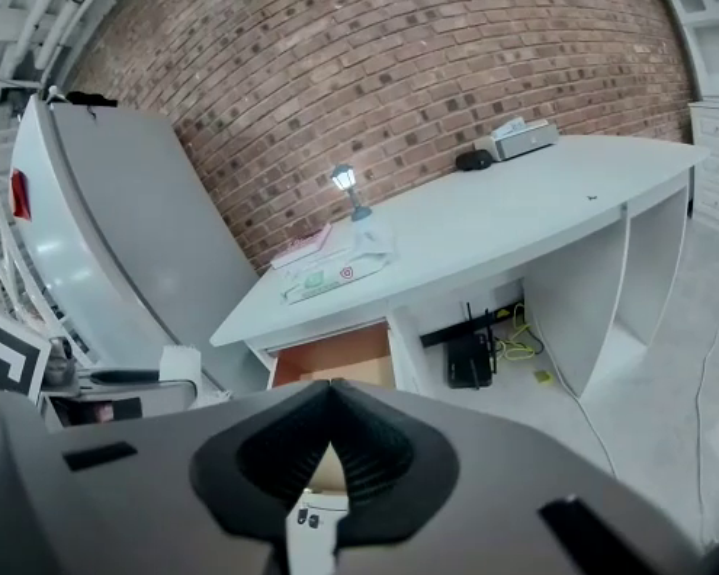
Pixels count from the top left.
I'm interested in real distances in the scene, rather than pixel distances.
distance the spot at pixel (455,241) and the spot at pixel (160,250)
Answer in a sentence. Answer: The vector from the spot at pixel (455,241) to the spot at pixel (160,250) has a length of 69.2 centimetres.
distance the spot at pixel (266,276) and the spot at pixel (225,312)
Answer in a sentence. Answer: The vector from the spot at pixel (266,276) to the spot at pixel (225,312) has a length of 21.4 centimetres.
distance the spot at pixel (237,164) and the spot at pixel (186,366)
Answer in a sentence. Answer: The vector from the spot at pixel (237,164) to the spot at pixel (186,366) has a length of 84.7 centimetres.
